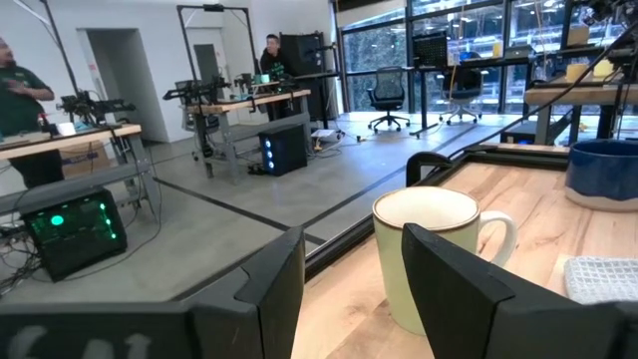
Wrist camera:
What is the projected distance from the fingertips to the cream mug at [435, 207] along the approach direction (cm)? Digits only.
16.5

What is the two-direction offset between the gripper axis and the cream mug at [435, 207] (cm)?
8.9 right, 6.4 down

